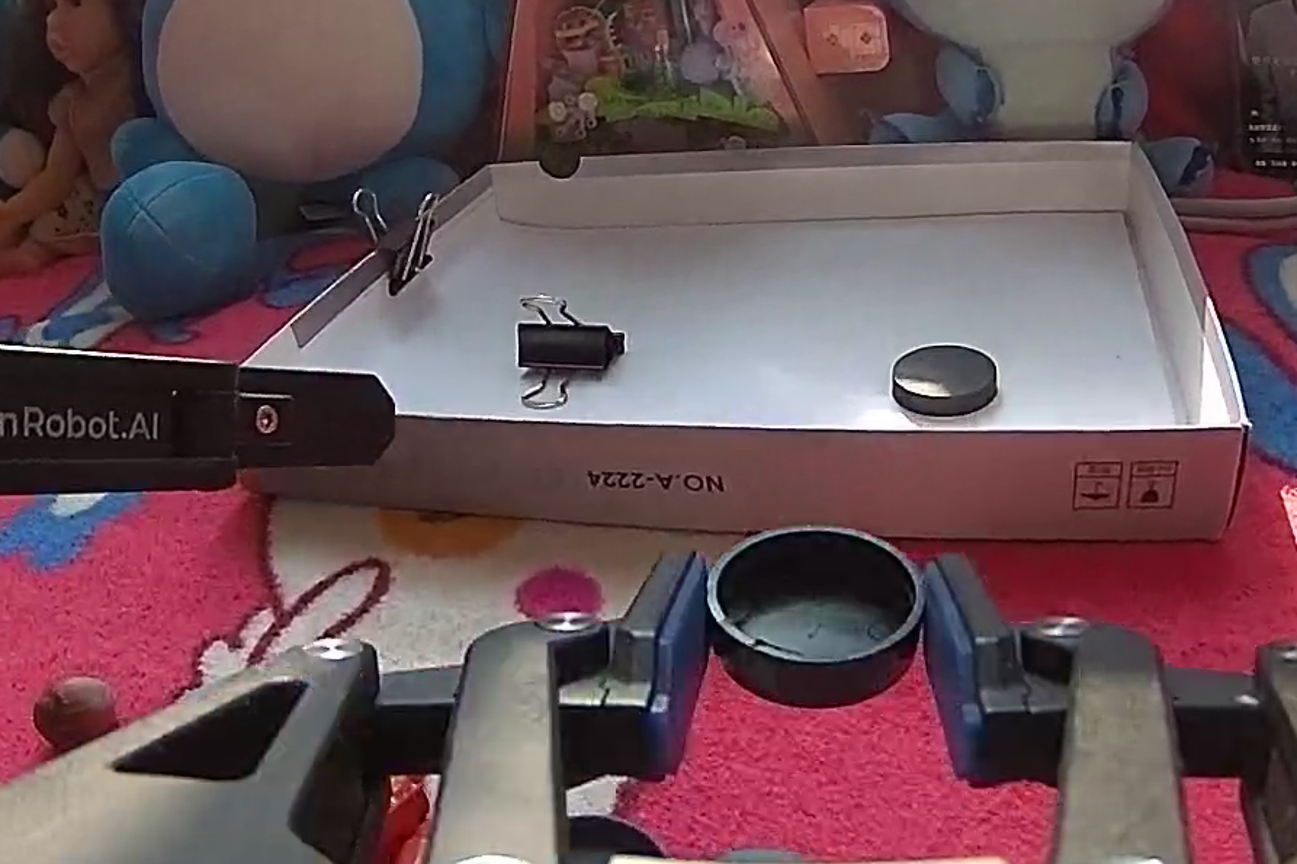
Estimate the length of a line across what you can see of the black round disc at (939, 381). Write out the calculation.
True span: about 3.3 cm
Edges: (891, 381), (997, 381)
Span in the image = 997 - 891 = 106 px
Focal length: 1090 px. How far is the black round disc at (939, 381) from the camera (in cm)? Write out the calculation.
Depth = focal length * true span / span in the image = 1090 * 3.3 / 106 = 33.9 cm
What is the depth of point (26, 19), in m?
0.530
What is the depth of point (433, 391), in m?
0.363
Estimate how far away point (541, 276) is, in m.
0.448
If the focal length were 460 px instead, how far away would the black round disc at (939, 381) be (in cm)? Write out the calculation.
Depth = focal length * true span / span in the image = 460 * 3.3 / 106 = 14.3 cm
